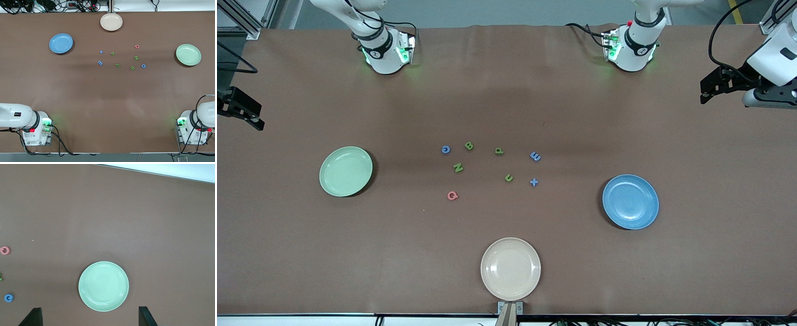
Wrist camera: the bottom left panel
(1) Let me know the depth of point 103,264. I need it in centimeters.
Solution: About 65.5 cm.
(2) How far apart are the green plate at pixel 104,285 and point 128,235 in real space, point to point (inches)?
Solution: Roughly 9.0 in in a straight line.
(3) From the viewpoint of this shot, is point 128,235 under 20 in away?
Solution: no
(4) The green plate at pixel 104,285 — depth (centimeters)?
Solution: 65.7 cm from the camera.
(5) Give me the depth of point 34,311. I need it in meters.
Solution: Close to 0.133 m.
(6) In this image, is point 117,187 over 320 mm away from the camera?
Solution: yes
